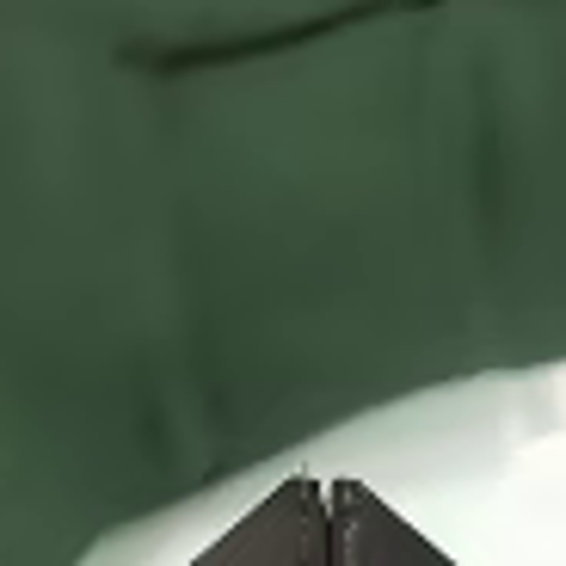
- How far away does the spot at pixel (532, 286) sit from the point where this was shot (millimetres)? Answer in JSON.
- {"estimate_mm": 371}
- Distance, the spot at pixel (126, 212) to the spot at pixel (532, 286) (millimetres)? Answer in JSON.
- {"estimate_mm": 111}
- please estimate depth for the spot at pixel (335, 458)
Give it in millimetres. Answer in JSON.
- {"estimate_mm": 349}
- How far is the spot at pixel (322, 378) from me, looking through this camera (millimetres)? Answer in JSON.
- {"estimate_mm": 347}
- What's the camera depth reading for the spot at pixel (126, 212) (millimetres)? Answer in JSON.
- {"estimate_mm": 317}
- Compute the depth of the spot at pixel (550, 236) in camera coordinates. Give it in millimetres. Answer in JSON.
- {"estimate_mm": 369}
